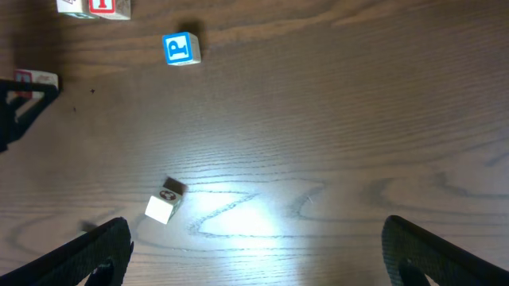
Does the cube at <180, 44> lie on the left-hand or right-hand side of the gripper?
left

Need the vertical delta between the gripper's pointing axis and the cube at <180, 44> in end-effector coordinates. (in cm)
up 5.2

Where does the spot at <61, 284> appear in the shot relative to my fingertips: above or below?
below

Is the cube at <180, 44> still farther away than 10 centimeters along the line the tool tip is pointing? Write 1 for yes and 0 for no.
1

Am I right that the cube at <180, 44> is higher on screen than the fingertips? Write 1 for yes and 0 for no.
1

